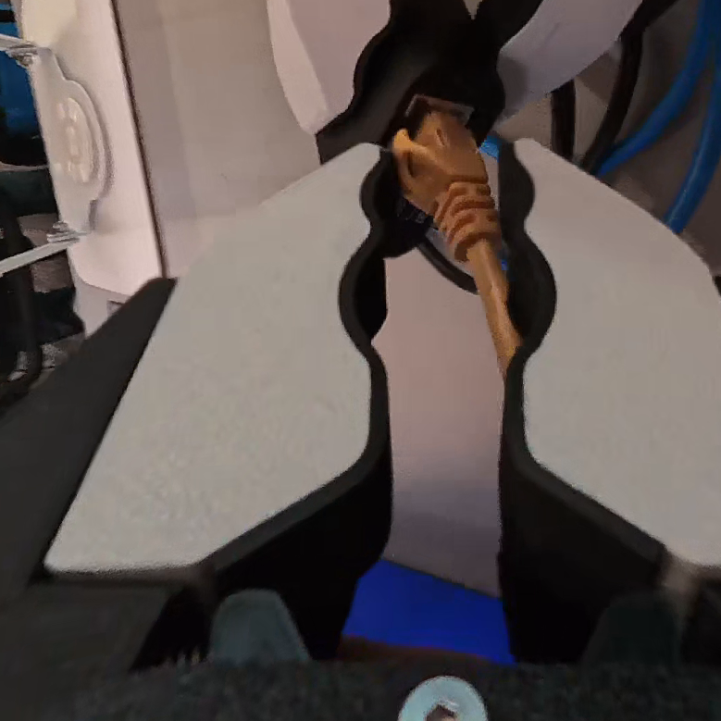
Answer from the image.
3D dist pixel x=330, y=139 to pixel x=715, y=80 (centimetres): 10.0
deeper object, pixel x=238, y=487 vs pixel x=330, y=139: pixel x=330, y=139
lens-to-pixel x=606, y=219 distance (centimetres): 9.9
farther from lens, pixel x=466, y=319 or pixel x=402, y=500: pixel x=402, y=500
